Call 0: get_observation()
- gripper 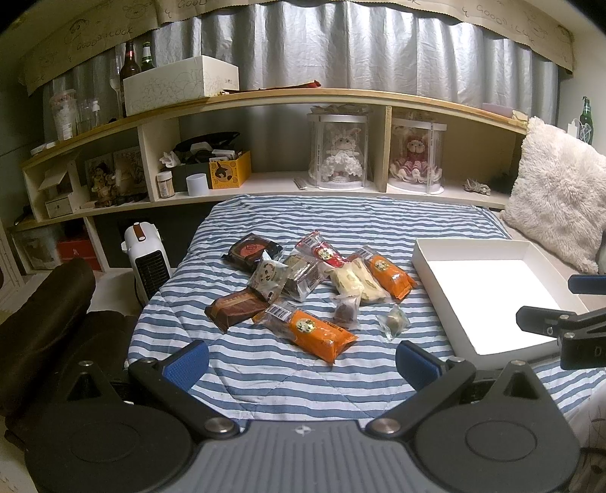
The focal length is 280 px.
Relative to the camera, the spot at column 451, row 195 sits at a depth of 0.763 m.
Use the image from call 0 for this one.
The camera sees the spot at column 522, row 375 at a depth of 0.070 m.
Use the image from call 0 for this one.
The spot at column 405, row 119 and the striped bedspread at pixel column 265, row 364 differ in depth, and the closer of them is the striped bedspread at pixel column 265, row 364.
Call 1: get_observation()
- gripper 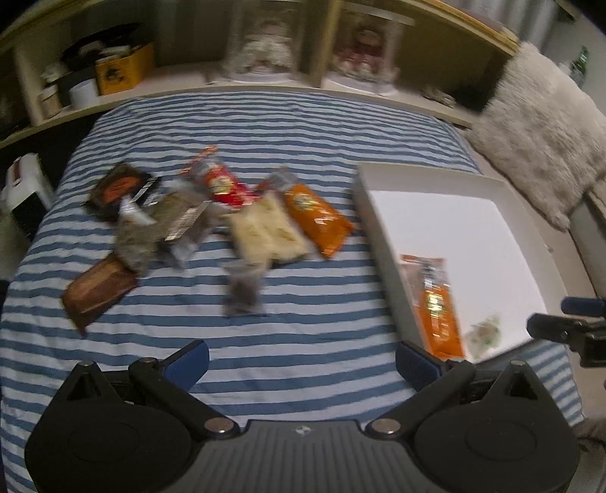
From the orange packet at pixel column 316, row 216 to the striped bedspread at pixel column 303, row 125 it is 0.218 m.
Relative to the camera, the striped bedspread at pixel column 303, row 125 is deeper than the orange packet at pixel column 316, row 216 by 0.114 m.
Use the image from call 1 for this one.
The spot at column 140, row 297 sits 0.246 m from the camera.
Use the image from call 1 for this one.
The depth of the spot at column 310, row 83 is 0.512 m.
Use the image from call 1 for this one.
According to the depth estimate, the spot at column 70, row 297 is 0.207 m from the camera.
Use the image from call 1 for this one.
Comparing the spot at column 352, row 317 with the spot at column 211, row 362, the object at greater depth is the spot at column 352, row 317.
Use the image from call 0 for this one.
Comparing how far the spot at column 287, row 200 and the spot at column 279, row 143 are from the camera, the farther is the spot at column 279, row 143.
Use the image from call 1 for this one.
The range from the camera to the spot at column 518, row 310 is 0.328 m.
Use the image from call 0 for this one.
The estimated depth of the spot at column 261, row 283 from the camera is 0.419 m.
